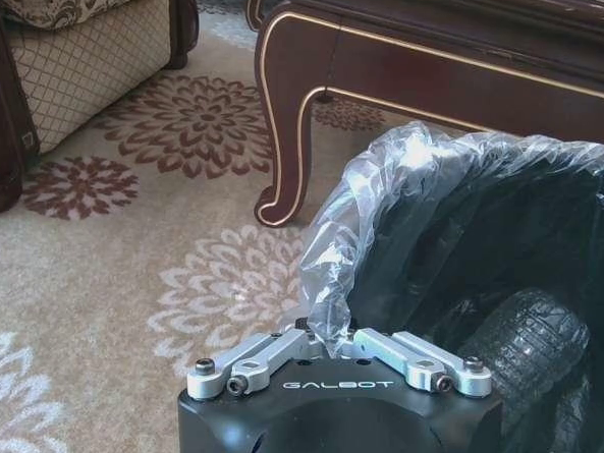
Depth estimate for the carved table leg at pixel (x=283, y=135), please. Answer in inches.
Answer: 27.9 in
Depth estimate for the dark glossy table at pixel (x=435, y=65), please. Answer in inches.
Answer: 23.0 in
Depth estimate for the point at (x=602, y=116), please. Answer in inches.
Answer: 23.1 in
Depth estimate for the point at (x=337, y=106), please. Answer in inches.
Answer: 53.7 in
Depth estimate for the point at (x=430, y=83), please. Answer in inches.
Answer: 23.7 in
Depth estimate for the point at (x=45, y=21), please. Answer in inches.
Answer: 26.9 in
